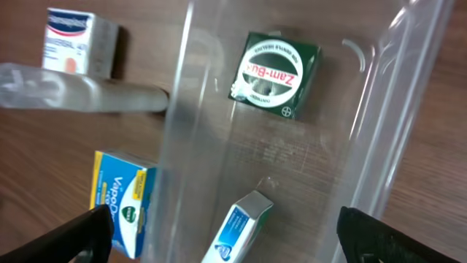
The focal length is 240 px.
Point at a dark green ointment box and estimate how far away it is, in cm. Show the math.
Pixel: (279, 61)
Endpoints: (240, 61), (309, 84)
Apparent span = √((309 - 240)² + (84 - 61)²) = 73 px
True span ≈ 6.3 cm
Depth = focal length × true span / apparent span = 240 × 6.3 / 73 = 20.7 cm
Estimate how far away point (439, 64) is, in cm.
18.4
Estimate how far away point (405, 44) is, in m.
0.191
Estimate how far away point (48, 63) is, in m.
0.290
